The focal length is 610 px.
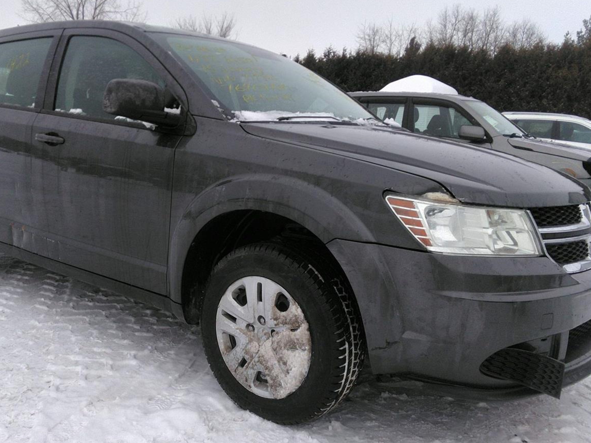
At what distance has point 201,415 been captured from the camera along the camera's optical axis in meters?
2.65

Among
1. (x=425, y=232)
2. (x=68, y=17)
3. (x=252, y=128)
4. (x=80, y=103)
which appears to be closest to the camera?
(x=425, y=232)

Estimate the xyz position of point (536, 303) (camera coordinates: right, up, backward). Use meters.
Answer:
(0.86, -0.30, -2.24)

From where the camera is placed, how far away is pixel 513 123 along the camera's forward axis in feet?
29.2

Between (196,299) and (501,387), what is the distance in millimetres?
1421

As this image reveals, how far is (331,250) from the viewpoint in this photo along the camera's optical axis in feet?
7.79

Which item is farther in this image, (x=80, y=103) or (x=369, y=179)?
(x=80, y=103)

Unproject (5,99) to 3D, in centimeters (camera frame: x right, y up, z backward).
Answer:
(-186, 78, -379)

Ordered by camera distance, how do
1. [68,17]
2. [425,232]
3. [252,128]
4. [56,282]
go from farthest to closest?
1. [68,17]
2. [56,282]
3. [252,128]
4. [425,232]

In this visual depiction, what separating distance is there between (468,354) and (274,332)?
0.77m

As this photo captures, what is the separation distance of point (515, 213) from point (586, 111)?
1831 centimetres

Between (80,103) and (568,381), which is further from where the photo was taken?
(80,103)

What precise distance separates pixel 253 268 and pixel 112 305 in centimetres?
181

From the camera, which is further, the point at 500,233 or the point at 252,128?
the point at 252,128

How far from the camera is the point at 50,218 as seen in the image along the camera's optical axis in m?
3.40

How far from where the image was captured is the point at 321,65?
2328 cm

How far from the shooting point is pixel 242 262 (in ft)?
8.48

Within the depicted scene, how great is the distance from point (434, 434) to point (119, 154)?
2.01 meters

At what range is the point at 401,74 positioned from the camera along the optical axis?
21.9 metres

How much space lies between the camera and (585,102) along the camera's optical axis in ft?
61.3

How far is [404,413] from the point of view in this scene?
2875 mm

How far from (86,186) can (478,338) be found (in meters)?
2.10

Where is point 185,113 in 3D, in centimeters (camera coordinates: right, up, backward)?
(-53, 51, -287)
